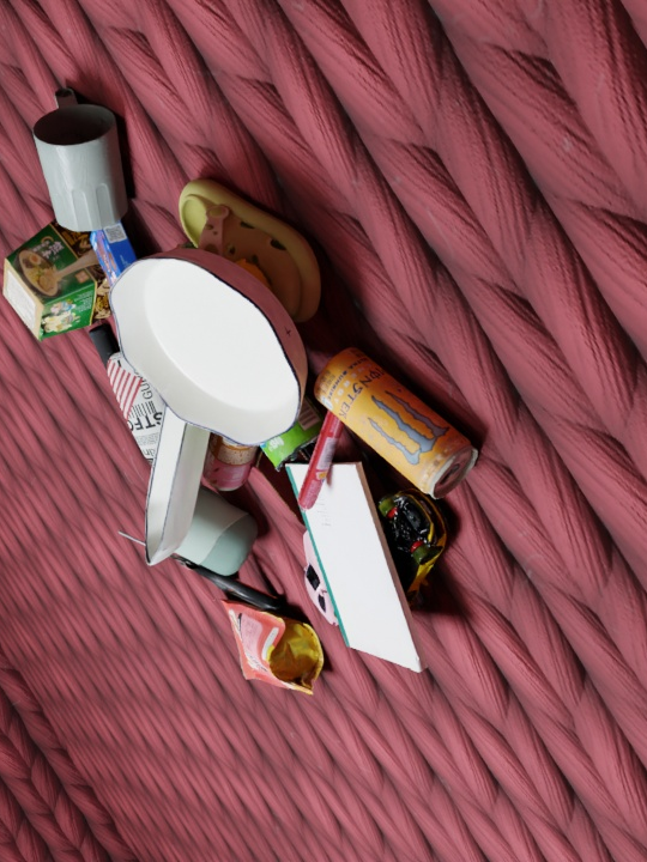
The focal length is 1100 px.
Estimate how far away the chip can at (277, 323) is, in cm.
108.7
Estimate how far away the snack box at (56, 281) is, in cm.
130.4
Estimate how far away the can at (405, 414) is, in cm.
94.2
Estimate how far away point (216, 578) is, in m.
1.369
